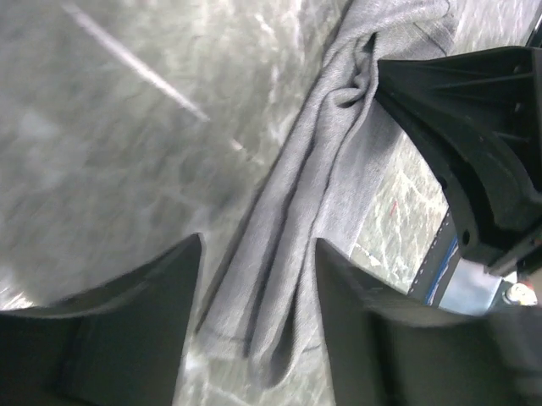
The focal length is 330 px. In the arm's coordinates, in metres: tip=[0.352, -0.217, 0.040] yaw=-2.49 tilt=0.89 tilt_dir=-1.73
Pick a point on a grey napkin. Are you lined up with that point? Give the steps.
Grey napkin: at (262, 317)
Where the gripper would land, going straight down: (221, 226)
Gap right in the image ≈ 0.011 m
Gap up in the image ≈ -0.048 m
Image right, in the arm's axes = (cos(yaw), sin(yaw)) = (cos(-2.49), sin(-2.49)) = (-0.795, -0.606)
Image up, in the arm's axes = (-sin(yaw), cos(yaw)) = (0.606, -0.795)
Move = gap right · image right + gap up · image up = 0.011 · (-0.795, -0.606) + (-0.048) · (0.606, -0.795) = (-0.038, 0.031) m
Target = tip + move = (0.352, -0.217) + (-0.038, 0.031) = (0.314, -0.186) m
Length of the move = √((-0.038)² + 0.031²) = 0.049 m
Lined up (within 0.02 m)? 0.049 ≥ 0.02, so no
